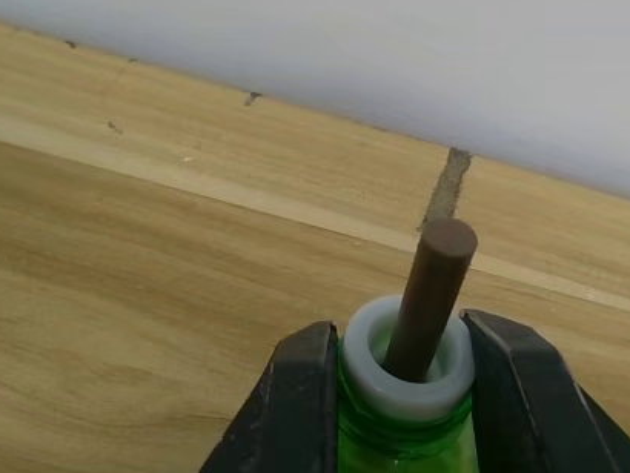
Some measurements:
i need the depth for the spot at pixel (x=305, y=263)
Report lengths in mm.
Depth: 160 millimeters.
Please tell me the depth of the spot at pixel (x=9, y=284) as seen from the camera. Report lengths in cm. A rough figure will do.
14 centimeters from the camera.
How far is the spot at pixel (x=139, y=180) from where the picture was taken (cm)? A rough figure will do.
Depth: 17 centimeters.
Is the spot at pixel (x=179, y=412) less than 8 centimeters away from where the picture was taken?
No.
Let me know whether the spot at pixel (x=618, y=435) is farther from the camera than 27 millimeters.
Yes.
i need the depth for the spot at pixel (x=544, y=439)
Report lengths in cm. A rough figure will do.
Roughly 6 centimeters from the viewpoint.
